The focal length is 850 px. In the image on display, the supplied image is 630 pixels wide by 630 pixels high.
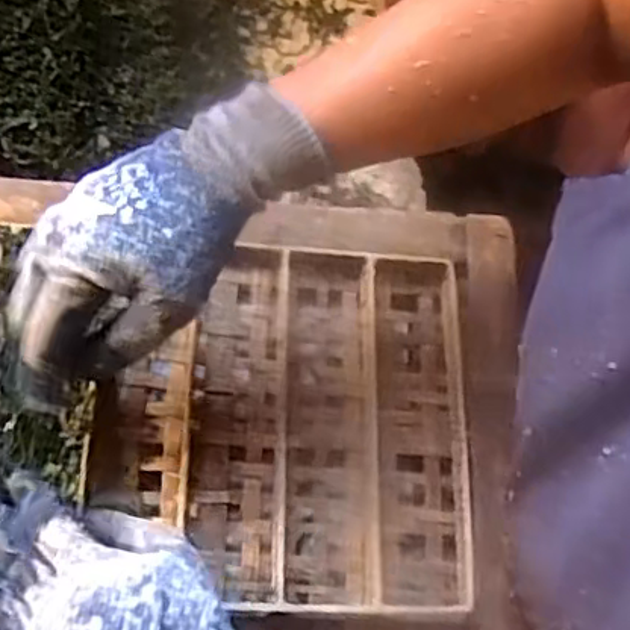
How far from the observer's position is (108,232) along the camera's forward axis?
40.4 cm

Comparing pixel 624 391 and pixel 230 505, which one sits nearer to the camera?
pixel 624 391

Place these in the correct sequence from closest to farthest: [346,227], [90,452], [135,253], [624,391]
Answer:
[624,391] < [135,253] < [90,452] < [346,227]

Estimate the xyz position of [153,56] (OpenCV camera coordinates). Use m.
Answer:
(-0.141, -0.226, 0.719)

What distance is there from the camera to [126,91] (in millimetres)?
713

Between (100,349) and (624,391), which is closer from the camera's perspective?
(624,391)

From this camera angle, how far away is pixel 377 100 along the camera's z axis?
1.341ft

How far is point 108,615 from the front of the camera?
410 mm

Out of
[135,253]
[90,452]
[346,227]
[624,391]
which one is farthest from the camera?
[346,227]

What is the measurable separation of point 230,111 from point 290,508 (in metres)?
0.261

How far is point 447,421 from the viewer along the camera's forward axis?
59.3 cm

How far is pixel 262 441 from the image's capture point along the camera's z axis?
0.554 m

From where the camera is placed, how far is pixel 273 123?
0.408 m

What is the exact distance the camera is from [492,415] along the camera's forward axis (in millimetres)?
595

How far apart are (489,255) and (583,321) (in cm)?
31.7

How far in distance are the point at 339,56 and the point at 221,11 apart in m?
0.351

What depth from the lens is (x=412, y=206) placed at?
0.718 metres

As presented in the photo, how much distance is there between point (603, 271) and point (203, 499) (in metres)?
0.315

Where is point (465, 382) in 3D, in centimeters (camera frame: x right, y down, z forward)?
(10.4, 4.6, 60.0)

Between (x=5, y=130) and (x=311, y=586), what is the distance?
42.3 centimetres

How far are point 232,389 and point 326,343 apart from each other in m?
0.075

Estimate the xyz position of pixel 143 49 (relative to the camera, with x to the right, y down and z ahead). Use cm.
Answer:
(-15.0, -23.2, 71.8)

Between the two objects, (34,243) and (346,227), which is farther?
(346,227)
